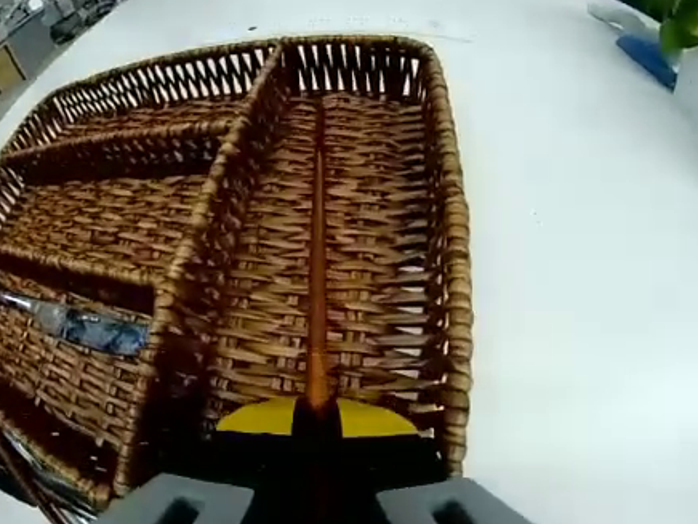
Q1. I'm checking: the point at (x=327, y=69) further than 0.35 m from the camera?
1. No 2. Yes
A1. 1

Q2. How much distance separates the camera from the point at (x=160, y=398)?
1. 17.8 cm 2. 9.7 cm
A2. 2

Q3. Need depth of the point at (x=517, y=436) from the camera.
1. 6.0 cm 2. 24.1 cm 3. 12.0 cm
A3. 3

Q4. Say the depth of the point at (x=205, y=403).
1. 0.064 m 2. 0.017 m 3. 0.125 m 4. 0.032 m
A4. 3

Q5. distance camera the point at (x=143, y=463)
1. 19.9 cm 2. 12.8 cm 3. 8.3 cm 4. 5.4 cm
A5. 3

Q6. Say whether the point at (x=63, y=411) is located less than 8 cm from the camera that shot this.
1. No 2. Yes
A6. 1

